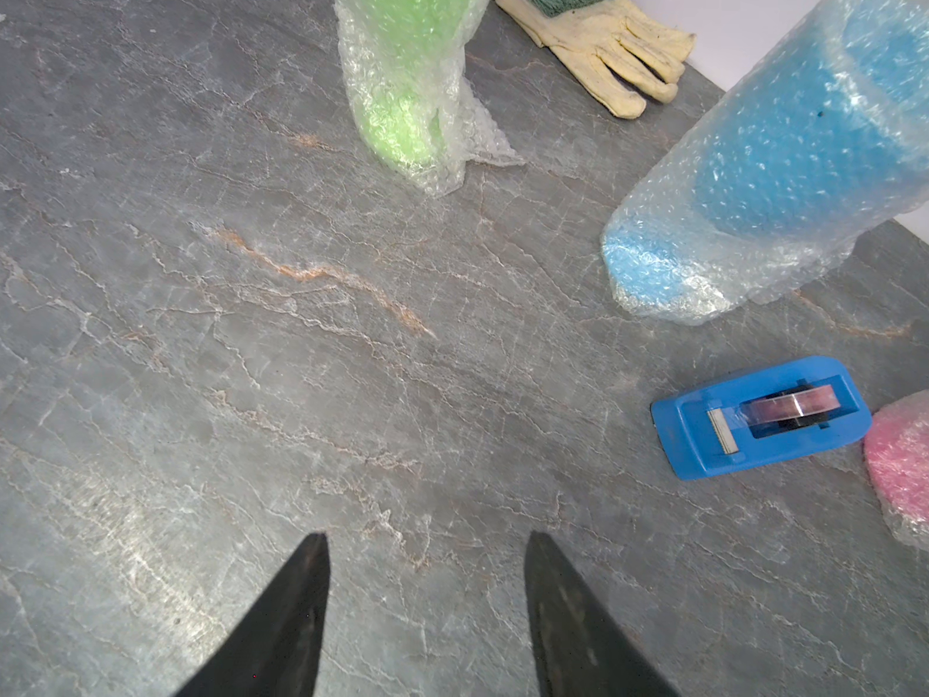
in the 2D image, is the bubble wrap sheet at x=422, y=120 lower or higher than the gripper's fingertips Higher.
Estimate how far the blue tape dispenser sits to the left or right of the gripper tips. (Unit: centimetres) 22.0 right
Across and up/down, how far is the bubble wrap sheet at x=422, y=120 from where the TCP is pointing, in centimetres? 0.3 left / 8.9 up
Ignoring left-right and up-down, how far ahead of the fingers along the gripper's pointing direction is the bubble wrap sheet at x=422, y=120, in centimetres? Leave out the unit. 24.7
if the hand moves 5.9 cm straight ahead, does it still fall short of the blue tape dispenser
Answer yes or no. Yes.
